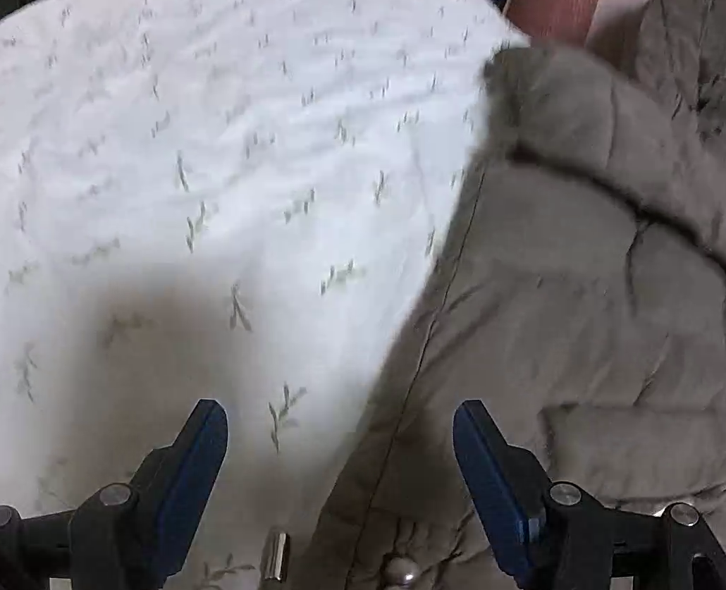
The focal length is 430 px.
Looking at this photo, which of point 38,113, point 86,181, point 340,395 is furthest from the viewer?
point 38,113

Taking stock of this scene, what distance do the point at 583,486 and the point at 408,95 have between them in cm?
28.0

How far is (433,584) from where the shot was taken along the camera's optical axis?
0.372 ft

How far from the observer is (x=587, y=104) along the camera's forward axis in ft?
0.828

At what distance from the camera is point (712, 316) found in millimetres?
211

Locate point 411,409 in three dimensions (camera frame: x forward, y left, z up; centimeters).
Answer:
(15.6, -1.8, -4.2)

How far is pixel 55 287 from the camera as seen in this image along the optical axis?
0.558ft

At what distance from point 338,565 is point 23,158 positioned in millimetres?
293

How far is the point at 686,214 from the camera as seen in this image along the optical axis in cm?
22.7

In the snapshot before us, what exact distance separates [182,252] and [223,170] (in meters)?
0.060

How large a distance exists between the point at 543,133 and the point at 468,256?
0.107 m

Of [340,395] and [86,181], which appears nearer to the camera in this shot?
[340,395]

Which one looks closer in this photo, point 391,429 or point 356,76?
point 391,429

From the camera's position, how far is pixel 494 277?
7.57 inches

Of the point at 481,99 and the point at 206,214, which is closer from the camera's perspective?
the point at 206,214

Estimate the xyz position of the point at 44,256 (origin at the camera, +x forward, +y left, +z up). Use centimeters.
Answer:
(17.8, 16.3, 2.0)

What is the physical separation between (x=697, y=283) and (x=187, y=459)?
29.3 cm

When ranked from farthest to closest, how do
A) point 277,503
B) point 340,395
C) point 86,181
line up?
1. point 86,181
2. point 340,395
3. point 277,503

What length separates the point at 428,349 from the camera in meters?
0.175

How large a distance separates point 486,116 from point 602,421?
24.5 cm

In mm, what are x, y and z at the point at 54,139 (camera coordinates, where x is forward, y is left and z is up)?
(223, 205, 105)

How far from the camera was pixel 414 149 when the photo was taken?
10.52 inches

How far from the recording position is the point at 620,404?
0.547 feet
